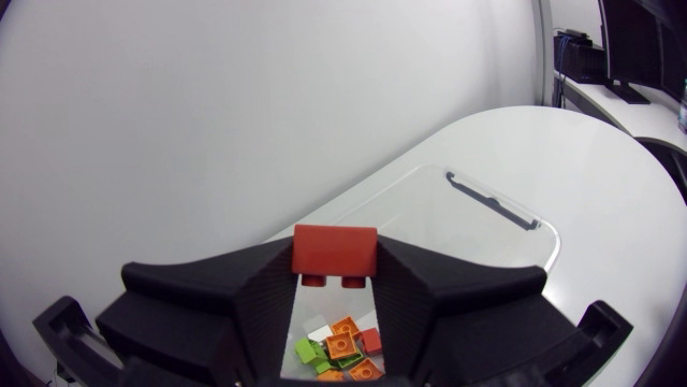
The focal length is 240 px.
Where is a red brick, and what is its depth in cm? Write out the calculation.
Position in the image: (335, 249)
Edges: (333, 275), (335, 225)
Apparent size = √((335 − 333)² + (275 − 225)²) = 50 px
Real size ≈ 1.9 cm
Depth = focal length × real size / apparent size = 240 × 1.9 / 50 = 9.1 cm
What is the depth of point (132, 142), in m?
0.306
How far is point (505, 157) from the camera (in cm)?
47.6
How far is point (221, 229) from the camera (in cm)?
45.6
